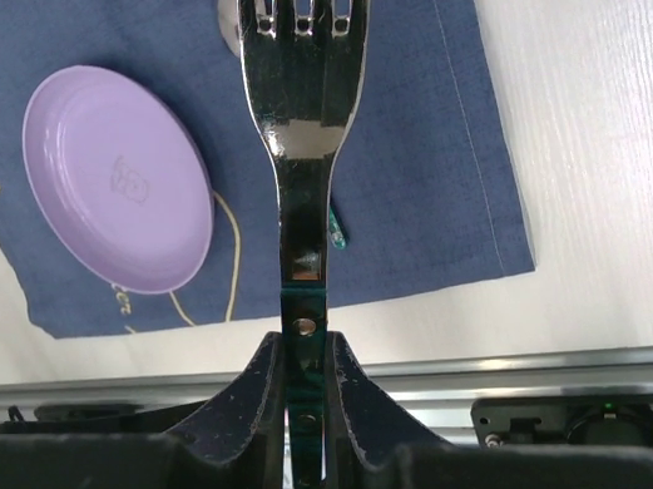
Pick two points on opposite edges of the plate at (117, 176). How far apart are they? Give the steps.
True size ≈ 19.8 cm
Edge pixels: (63, 68), (173, 288)
Size in pixels = √((173 − 63)² + (288 − 68)²) = 246 px
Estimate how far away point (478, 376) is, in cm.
39.5
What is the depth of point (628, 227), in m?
0.303
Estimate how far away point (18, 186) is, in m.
0.497
